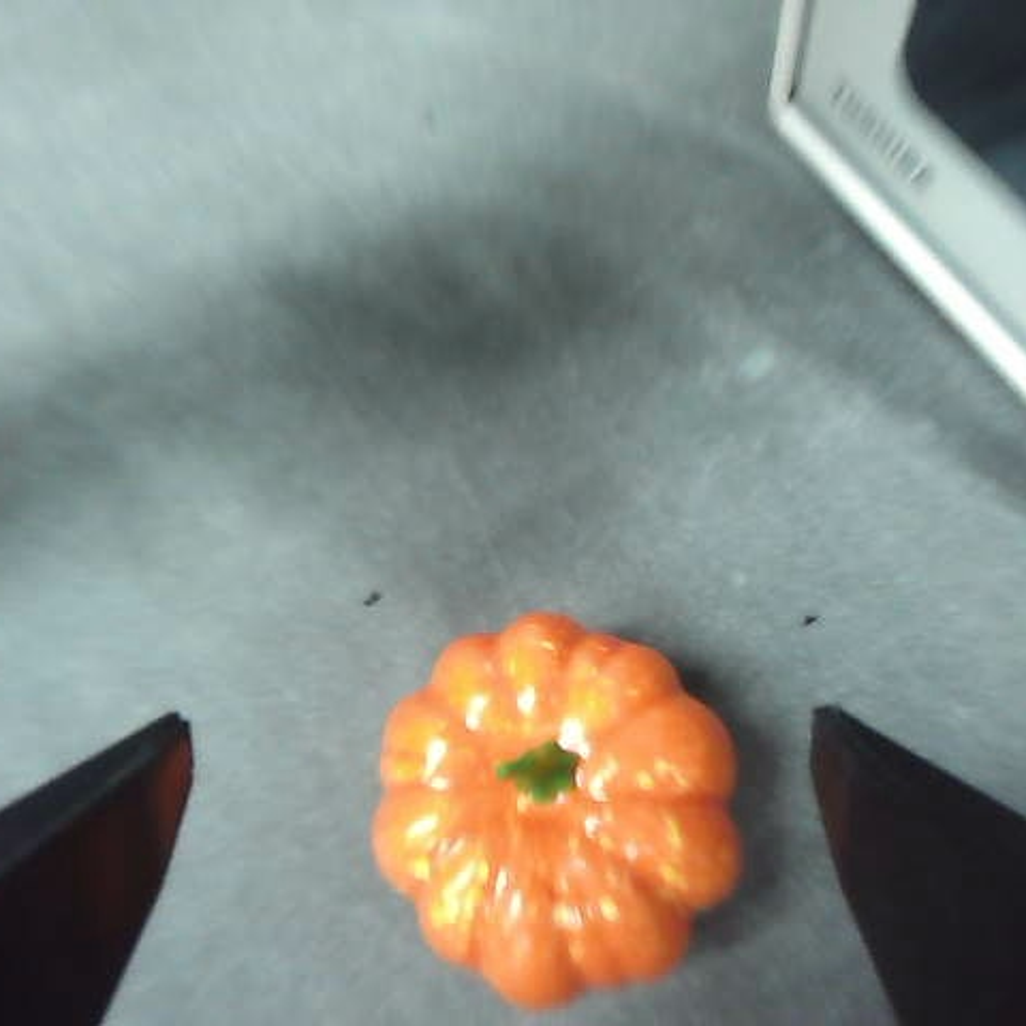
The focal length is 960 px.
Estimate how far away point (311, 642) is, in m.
0.275
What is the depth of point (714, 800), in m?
0.208
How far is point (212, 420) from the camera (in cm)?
30.8
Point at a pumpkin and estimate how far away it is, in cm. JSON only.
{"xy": [556, 800], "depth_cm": 20.3}
